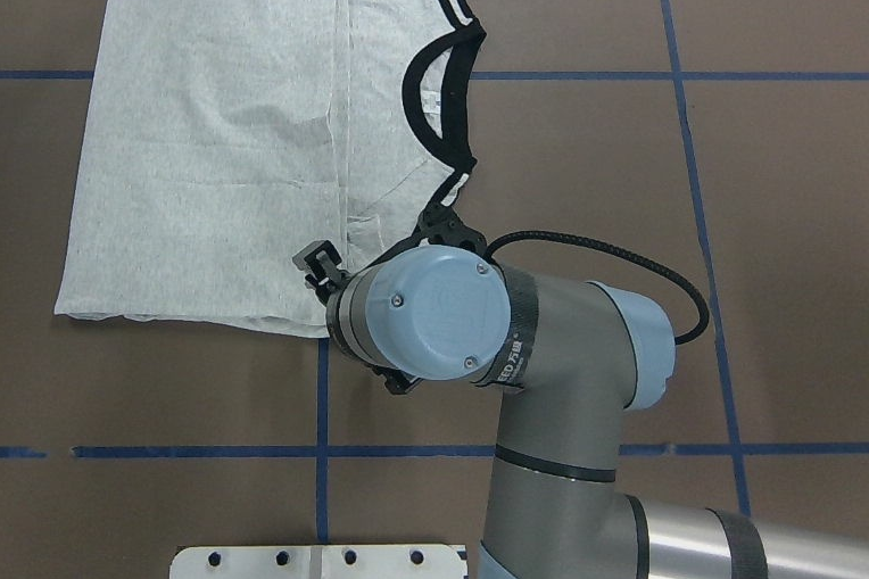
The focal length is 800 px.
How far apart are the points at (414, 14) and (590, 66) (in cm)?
20.9
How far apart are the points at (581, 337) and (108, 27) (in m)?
0.66
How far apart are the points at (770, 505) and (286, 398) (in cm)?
46.6
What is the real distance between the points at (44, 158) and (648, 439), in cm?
68.0
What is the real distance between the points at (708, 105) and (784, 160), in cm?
9.8
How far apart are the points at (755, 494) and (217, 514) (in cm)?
50.5
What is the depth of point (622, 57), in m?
0.91
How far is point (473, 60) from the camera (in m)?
0.90
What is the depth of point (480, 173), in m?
0.86
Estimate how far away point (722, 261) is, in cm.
82.7
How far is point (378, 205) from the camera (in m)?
0.84
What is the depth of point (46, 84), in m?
0.89
